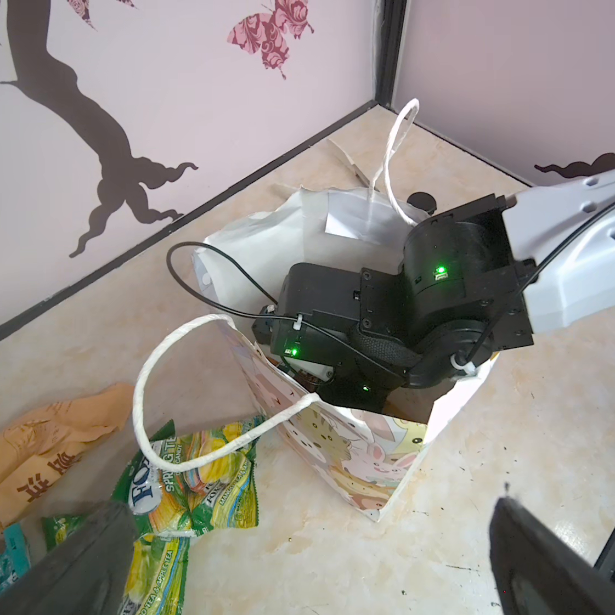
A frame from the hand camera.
1. In this image, how far are the gripper's fingertips from the paper bag at (349, 456)? Reply in plain English.
Close to 17.8 centimeters.
2. I want to know the distance between the gripper fingertips and the green-and-yellow packets at (195, 495). Reply in plain English.
Close to 34.5 centimeters.
